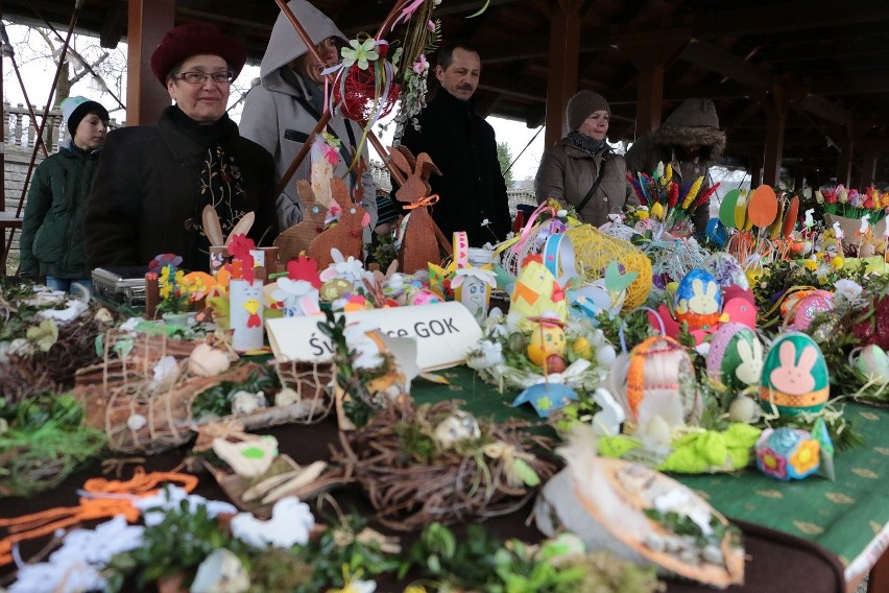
Out of the teal decorated egg at <794, 375> and the woman in red knit hat at <182, 164>, the one further from the camera is the woman in red knit hat.
The woman in red knit hat at <182, 164> is roughly 0.42 m across.
A gripper closing on the teal decorated egg at <794, 375> needs an opening of about 0.09 m.
A straight line from the teal decorated egg at <794, 375> to the wooden bunny cutout at <418, 209> would be 1.00 m long.
